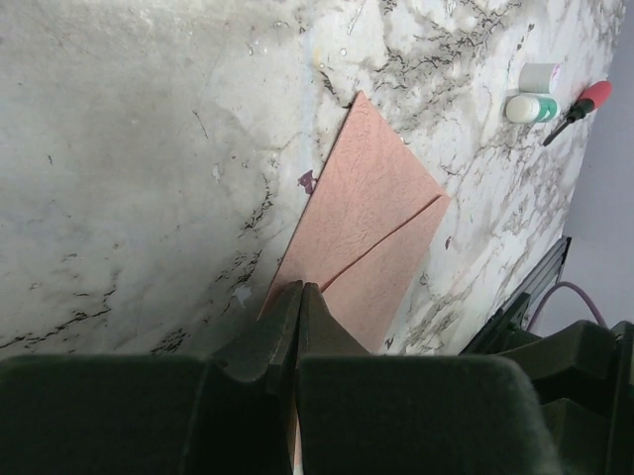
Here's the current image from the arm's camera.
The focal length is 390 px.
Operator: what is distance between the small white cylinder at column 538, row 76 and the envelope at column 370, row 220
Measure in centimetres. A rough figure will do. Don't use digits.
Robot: Nineteen centimetres.
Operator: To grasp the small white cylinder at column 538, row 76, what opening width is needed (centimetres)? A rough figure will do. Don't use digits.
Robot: Three centimetres.
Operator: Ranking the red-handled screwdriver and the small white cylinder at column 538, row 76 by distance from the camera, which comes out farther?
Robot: The red-handled screwdriver.
